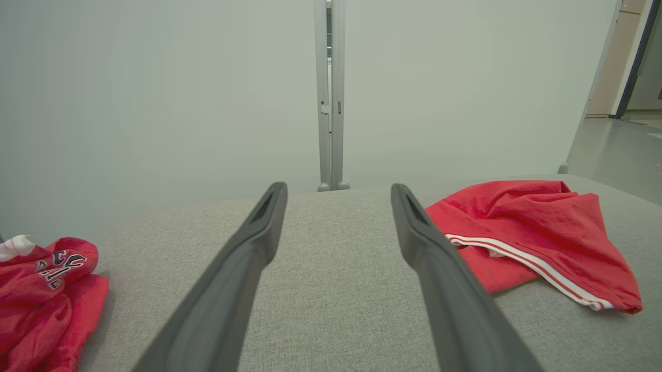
### Find the distance between point (434, 25) and the camera.
Approx. 70.6 centimeters

### Give a pixel on any garment, and its distance along the optical axis in centimetres.
(538, 232), 29.7 centimeters

